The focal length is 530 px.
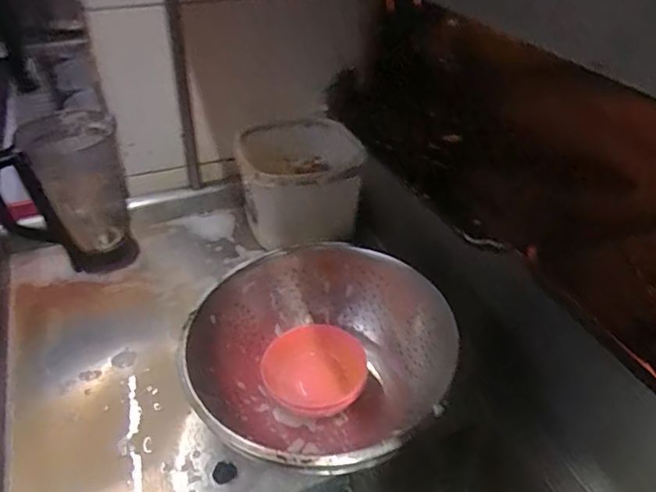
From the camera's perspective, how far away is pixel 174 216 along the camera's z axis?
1.033 meters

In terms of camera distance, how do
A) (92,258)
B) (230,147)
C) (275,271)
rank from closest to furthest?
(275,271) < (92,258) < (230,147)

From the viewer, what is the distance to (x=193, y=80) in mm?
955

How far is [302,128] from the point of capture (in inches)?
40.91

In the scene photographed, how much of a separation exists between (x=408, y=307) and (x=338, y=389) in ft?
0.473

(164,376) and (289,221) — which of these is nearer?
(164,376)

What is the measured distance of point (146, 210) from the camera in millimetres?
1016

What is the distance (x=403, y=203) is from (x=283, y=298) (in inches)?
11.33

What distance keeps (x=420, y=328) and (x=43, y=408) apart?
0.521 m

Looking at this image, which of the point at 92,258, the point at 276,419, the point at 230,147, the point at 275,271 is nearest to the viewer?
the point at 276,419

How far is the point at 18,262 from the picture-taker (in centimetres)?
90.6

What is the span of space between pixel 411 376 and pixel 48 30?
175.4cm

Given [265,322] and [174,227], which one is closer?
[265,322]

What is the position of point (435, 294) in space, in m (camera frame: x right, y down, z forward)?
(0.136, 0.062, 0.672)

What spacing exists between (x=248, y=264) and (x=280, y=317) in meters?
0.094

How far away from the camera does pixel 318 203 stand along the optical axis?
37.69 inches

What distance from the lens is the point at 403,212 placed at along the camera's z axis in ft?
3.058

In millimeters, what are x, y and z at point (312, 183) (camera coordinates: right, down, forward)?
(-26, -108, 920)

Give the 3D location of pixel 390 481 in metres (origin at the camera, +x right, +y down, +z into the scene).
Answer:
(0.094, 0.353, 0.793)

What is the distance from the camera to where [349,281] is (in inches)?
30.00

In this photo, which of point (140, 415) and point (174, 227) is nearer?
point (140, 415)

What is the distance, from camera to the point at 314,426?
2.240ft

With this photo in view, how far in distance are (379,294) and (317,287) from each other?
9.5 centimetres
